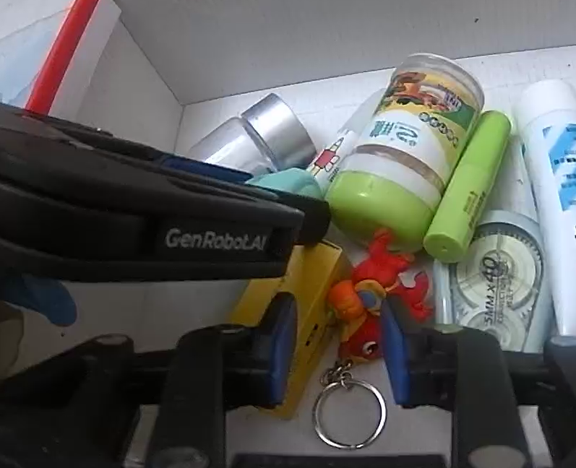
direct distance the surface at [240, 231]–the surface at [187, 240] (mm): 15
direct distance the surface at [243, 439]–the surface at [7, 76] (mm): 403
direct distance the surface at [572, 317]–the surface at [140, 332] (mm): 196
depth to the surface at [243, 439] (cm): 22.3
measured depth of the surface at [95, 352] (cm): 9.0
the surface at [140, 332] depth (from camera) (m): 0.261
